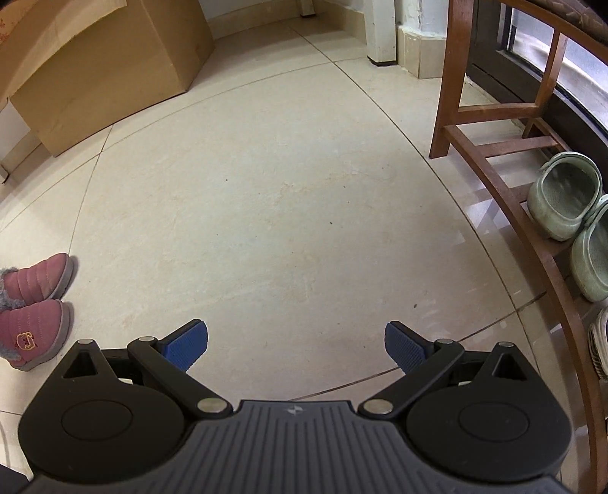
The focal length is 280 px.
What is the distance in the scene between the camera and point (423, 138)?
1.198ft

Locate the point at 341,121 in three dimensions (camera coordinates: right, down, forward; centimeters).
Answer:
(7.4, -20.6, 41.2)

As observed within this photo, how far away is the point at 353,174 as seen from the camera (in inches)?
13.75

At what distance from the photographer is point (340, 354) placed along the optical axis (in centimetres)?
24.5

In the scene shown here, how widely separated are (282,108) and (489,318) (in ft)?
1.507

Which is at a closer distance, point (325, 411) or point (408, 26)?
point (325, 411)

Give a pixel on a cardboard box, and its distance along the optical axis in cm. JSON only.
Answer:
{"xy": [106, 69], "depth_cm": 47.9}

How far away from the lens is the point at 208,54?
739 mm

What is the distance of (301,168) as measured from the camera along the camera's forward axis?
37.2 cm

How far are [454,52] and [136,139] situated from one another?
2.063 feet

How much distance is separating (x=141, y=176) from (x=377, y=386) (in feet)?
1.622

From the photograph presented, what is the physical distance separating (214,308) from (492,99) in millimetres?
609

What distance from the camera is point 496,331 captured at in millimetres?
219

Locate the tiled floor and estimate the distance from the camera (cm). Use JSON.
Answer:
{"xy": [266, 190], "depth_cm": 36.3}

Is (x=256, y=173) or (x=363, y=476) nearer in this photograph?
(x=363, y=476)

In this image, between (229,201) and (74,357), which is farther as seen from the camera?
(229,201)

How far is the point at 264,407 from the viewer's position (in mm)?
55

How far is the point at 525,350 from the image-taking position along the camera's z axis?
200 mm

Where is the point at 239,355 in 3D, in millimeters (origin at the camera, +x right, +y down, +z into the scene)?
(-55, 103, 262)

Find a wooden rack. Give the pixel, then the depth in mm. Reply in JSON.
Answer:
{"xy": [494, 152], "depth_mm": 269}
